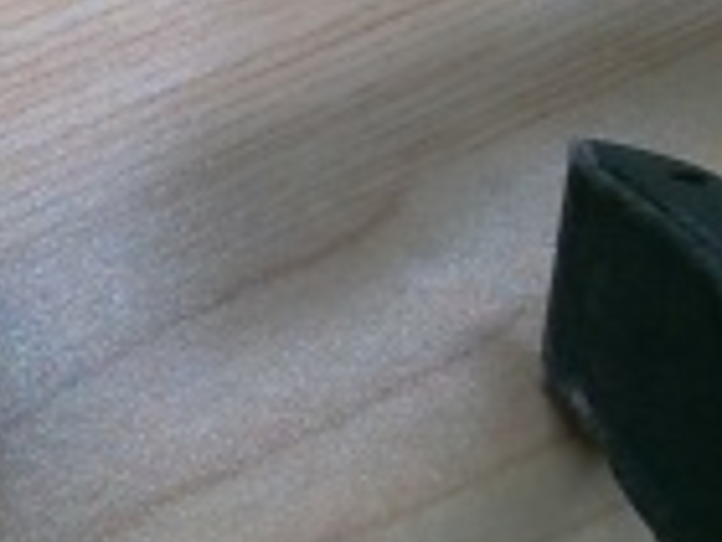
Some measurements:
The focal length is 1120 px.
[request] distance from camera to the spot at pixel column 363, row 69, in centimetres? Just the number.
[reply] 12.5
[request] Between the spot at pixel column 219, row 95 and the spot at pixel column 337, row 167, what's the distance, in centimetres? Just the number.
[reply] 1.5
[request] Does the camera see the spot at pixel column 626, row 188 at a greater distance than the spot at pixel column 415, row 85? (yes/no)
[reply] No
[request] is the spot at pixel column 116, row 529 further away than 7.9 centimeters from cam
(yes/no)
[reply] Yes
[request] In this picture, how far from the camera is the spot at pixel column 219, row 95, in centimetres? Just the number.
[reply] 12.0
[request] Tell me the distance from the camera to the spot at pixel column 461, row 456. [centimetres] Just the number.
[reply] 10.8
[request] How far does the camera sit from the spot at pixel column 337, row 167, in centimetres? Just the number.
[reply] 11.9
